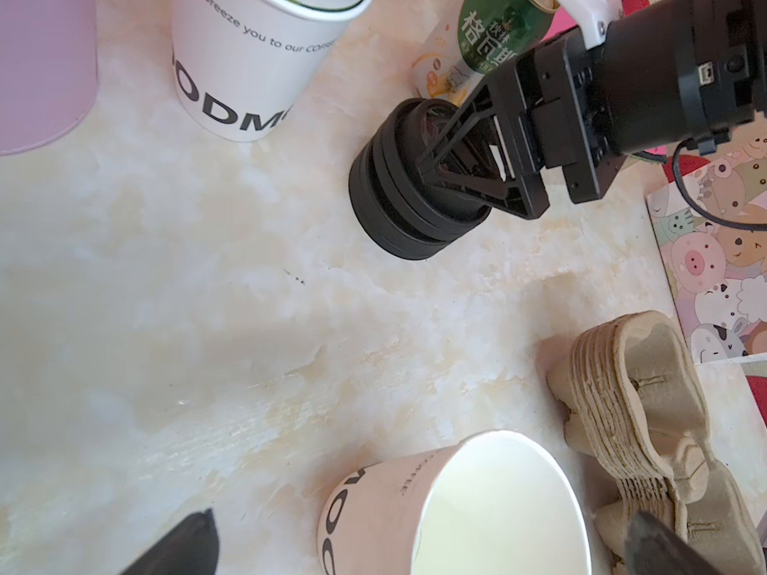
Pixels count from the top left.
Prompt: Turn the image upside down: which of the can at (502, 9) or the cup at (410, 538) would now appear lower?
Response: The can

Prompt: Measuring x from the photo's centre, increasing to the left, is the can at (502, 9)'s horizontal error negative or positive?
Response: Negative

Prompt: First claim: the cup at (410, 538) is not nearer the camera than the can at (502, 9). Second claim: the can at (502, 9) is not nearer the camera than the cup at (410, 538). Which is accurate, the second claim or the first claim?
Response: The second claim

